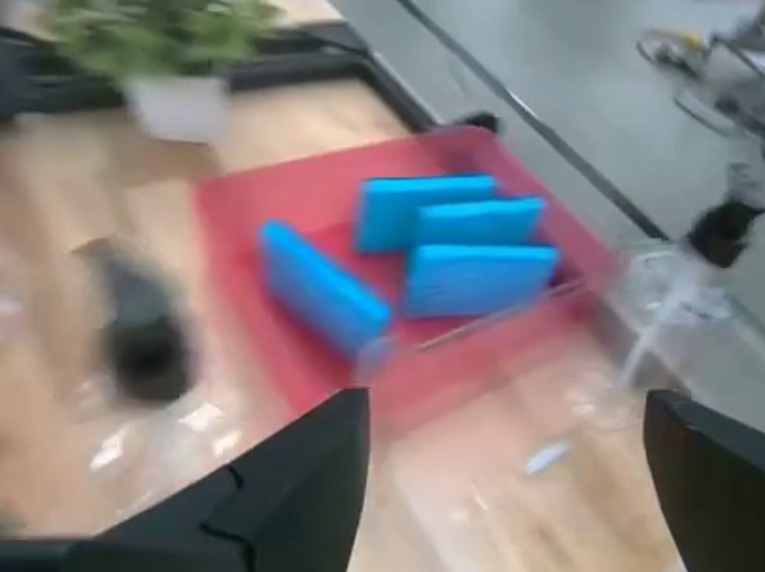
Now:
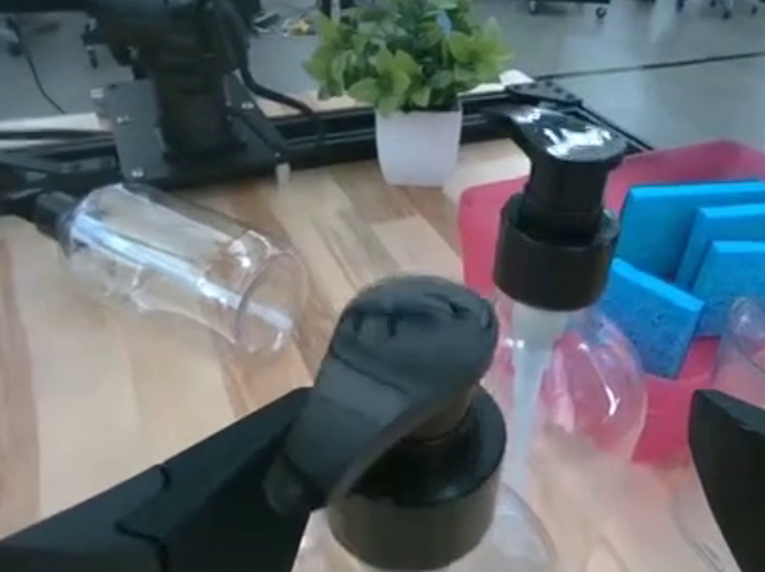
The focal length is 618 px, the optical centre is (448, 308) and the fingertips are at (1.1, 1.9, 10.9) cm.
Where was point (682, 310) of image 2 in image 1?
[370, 315]
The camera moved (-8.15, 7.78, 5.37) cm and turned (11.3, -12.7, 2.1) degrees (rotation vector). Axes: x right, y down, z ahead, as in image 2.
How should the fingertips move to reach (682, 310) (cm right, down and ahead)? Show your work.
In image 1: (370, 315)
Lens distortion: small
Without the rotation = (370, 315) rotated by (-11.3, 12.7, -2.1) degrees = (510, 439)
Disparity in x = 510 - 682 = -172 px
Pixels from centre = 510 - 448 = 62 px
Depth = (focal length · move right - pixels from centre · move ahead) / disparity = (618 · (-8.15) - 62 · 5.37) / (-172) = (-5036.7 - 332.94) / (-172) = -5369.64 / (-172) = 31.2 cm
Right of the camera = (x - centre x) · depth / focal length = (682 - 448) · 31.2 / 618 = 11.8 cm
Down from the camera = (y - centre y) · depth / focal length = (310 - 308) · 31.2 / 618 = 0.1 cm
From the fingertips = (right, down, depth) - fingertips = (11.8, 0.1, 31.2) - (1.1, 1.9, 10.9) = (10.7, -1.8, 20.3) cm
Between the fingers? no
